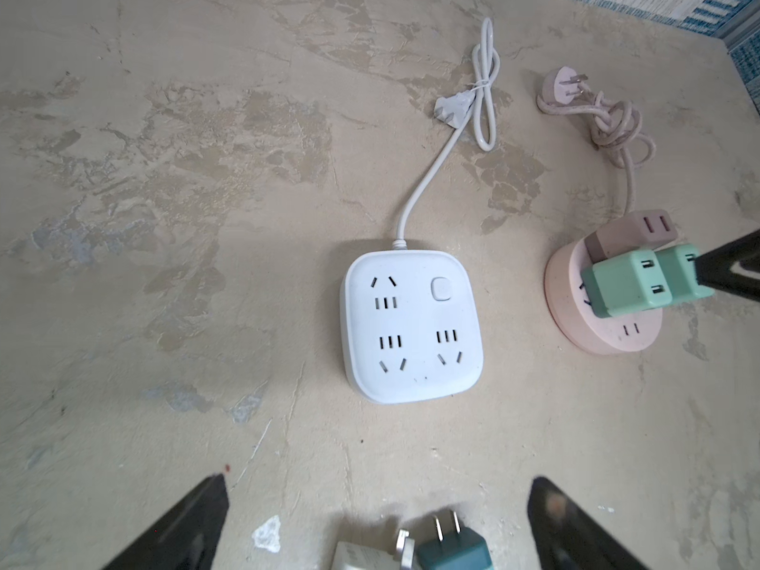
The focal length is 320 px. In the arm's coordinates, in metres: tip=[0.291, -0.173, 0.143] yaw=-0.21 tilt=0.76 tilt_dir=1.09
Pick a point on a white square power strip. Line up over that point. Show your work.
White square power strip: pixel (413, 325)
Going straight down, the gripper lands at: (326, 406)
Gap right in the image ≈ 0.055 m
Gap up in the image ≈ 0.051 m
Image right, in the arm's axes = (cos(yaw), sin(yaw)) = (cos(-0.21), sin(-0.21)) = (0.978, -0.208)
Image up, in the arm's axes = (-sin(yaw), cos(yaw)) = (0.208, 0.978)
Move = gap right × image right + gap up × image up = 0.055 × (0.978, -0.208) + 0.051 × (0.208, 0.978) = (0.064, 0.038) m
Target = tip + move = (0.291, -0.173) + (0.064, 0.038) = (0.355, -0.135) m
Length of the move = √(0.064² + 0.038²) = 0.074 m
Lined up to begin with (within 0.02 m)? 0.074 ≥ 0.02, so no
